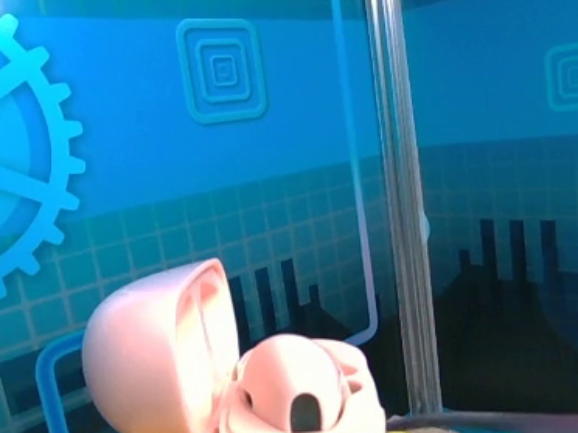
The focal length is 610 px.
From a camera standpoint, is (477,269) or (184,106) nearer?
(184,106)

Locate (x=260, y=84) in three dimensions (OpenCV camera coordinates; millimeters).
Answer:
(-35, -160, 747)

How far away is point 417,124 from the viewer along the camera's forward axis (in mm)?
878

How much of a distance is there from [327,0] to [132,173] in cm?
37.3

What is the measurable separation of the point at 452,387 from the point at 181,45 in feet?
2.10

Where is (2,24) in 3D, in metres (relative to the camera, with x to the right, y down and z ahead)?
(-0.256, -0.172, 0.550)

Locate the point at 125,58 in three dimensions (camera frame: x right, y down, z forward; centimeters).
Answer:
(-16.8, -16.2, 62.9)

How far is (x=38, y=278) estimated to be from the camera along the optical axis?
56.8 centimetres

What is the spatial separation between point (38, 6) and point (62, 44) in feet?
0.12

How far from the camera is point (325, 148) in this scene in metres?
0.82

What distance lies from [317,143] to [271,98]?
0.09 meters

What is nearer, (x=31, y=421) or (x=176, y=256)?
(x=31, y=421)

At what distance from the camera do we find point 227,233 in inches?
28.08

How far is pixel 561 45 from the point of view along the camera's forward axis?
0.71 m

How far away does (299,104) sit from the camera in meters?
0.79

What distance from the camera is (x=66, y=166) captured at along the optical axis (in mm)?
588

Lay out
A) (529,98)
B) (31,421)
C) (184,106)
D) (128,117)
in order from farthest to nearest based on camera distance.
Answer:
(529,98) > (184,106) > (128,117) > (31,421)

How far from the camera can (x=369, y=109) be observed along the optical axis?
2.877ft

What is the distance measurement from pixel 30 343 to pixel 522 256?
606mm

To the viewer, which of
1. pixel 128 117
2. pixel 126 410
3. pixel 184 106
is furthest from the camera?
pixel 184 106

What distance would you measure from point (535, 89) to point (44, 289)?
60.5 centimetres

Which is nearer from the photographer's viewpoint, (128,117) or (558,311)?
(128,117)

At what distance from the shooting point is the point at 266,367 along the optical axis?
0.234 ft
